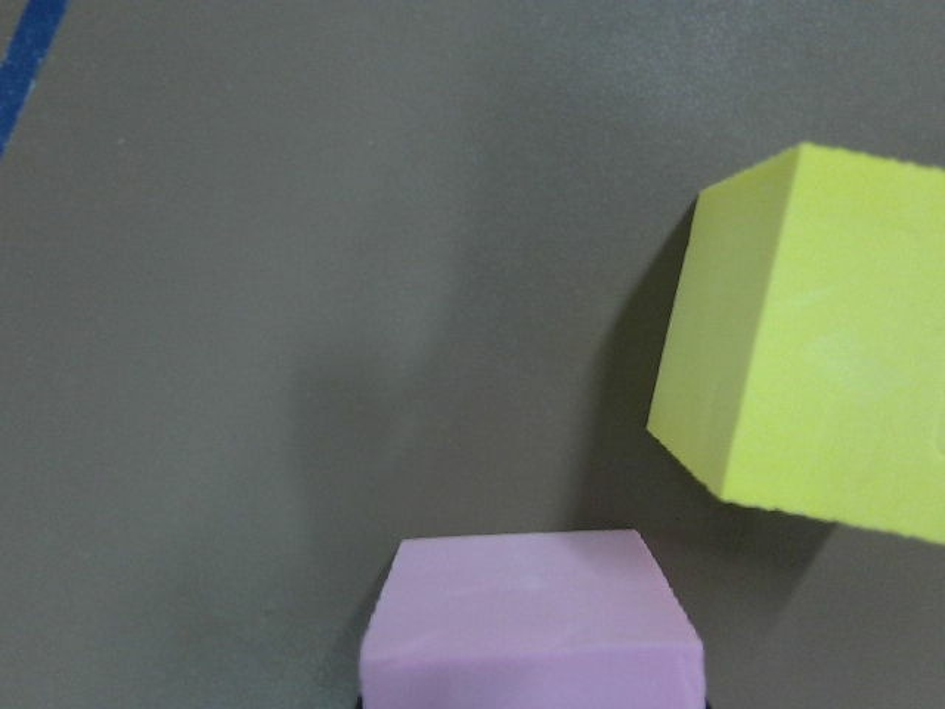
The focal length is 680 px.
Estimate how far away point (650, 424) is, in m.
0.175
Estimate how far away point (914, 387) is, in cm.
11.5
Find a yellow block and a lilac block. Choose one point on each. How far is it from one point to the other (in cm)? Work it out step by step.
Yellow block: at (799, 399), depth ≈ 11.6 cm
Lilac block: at (504, 621), depth ≈ 13.5 cm
Gap across the image ≈ 6.7 cm
Depth gap = 13.5 - 11.6 = 1.9 cm
Straight-line distance = sqrt(gap across the image^2 + depth gap^2) = sqrt(6.7^2 + 1.9^2) = 7.0 cm
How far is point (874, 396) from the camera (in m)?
0.116
